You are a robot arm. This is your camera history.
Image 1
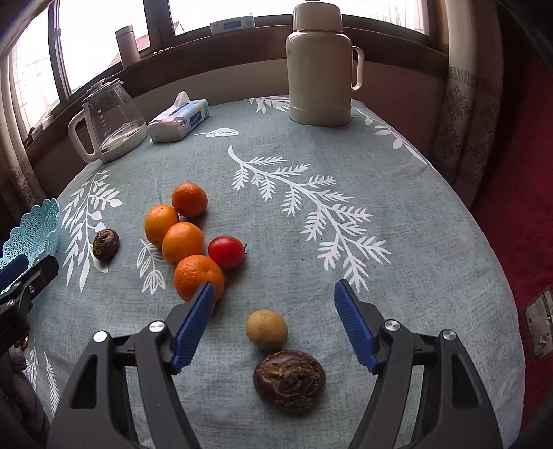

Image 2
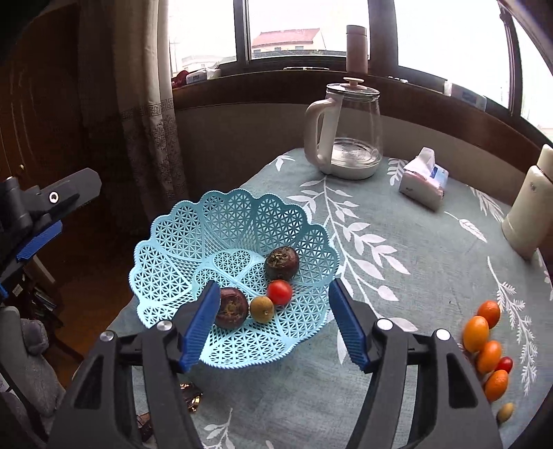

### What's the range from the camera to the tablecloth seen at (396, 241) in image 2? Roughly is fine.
28 cm

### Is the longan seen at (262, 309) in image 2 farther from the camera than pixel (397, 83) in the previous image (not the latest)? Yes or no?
No

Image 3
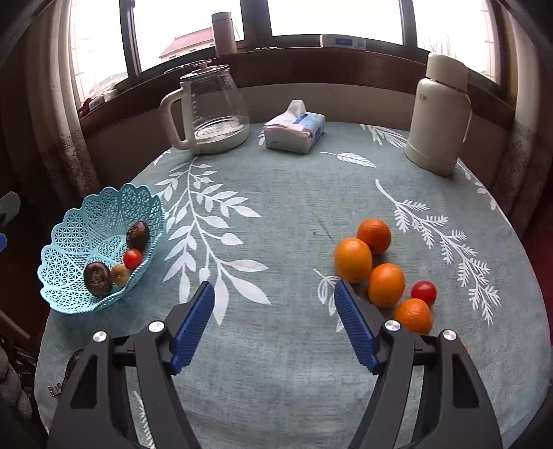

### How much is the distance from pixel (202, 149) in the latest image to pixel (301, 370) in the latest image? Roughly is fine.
44 cm

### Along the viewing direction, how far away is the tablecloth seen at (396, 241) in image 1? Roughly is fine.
17 cm

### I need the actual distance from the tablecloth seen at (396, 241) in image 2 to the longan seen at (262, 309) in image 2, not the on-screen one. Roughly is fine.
22 cm

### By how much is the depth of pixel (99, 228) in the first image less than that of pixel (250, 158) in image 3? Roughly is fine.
15 cm

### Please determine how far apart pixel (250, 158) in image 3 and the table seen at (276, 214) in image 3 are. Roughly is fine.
16 cm

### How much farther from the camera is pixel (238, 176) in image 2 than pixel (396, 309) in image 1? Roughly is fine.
73 cm

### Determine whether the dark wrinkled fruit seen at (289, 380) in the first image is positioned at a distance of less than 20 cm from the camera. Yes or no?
Yes

